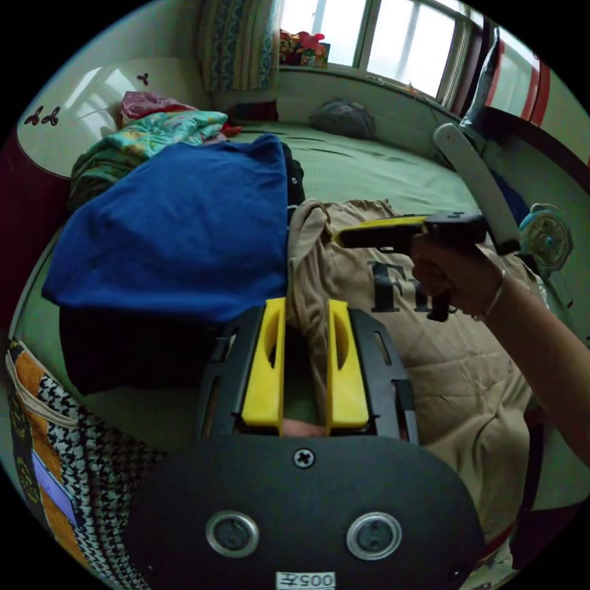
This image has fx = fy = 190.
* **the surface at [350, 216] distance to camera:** 333 mm.
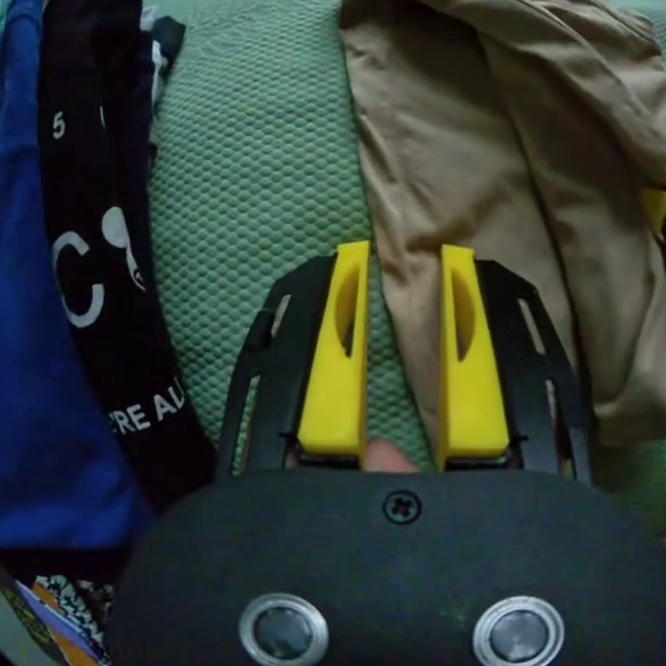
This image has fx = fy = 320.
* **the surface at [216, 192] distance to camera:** 164 mm.
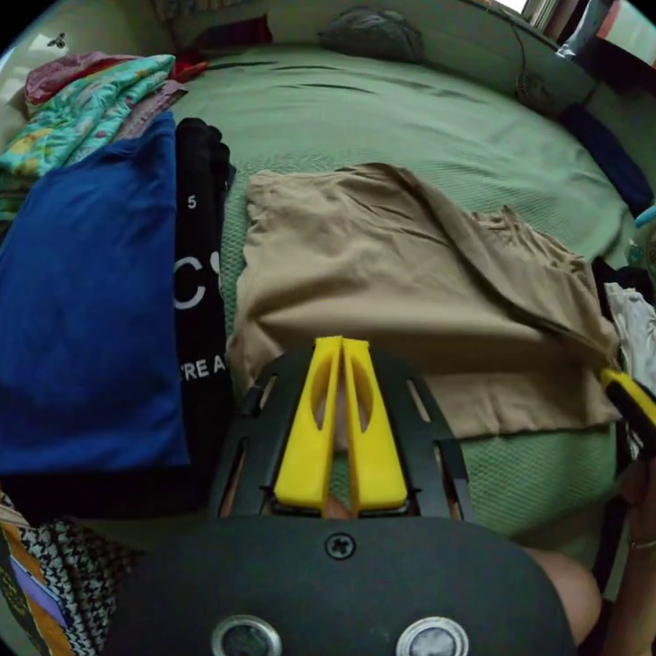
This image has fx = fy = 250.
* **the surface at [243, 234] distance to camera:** 255 mm.
